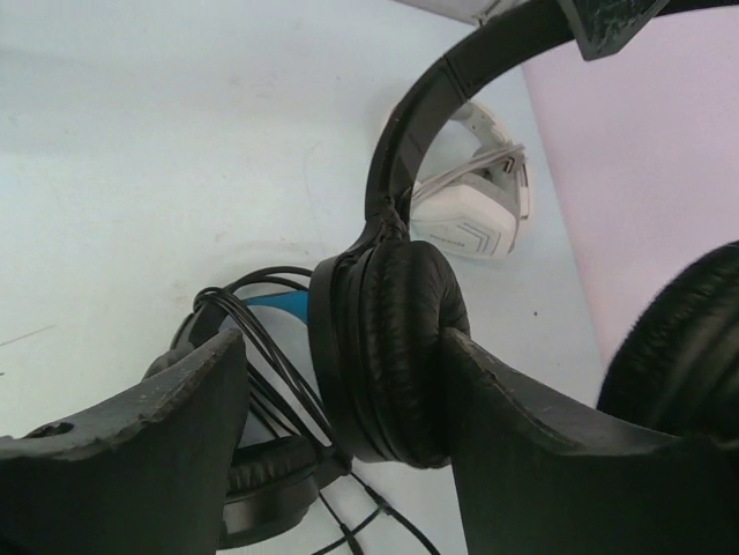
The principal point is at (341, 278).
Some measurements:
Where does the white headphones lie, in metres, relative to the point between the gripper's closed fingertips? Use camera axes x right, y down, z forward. (0.128, -0.093, 0.337)
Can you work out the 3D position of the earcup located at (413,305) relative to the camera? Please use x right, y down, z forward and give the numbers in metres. (0.020, 0.007, 0.135)
